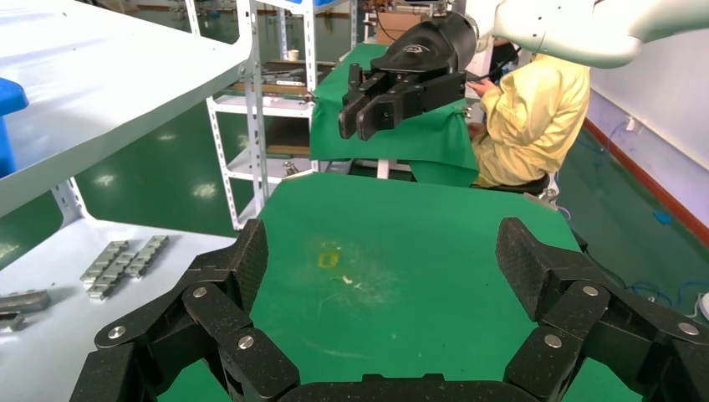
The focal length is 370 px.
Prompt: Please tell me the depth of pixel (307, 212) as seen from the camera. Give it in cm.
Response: It's 72.8 cm away.

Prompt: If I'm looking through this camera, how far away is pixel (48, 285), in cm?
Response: 65.7 cm or so.

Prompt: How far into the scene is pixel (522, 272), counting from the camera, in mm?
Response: Around 135 mm.

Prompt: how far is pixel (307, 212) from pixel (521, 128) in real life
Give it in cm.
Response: That's roughly 98.4 cm.

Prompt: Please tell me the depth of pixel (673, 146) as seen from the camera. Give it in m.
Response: Roughly 2.867 m.

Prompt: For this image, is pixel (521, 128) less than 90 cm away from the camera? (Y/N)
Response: N

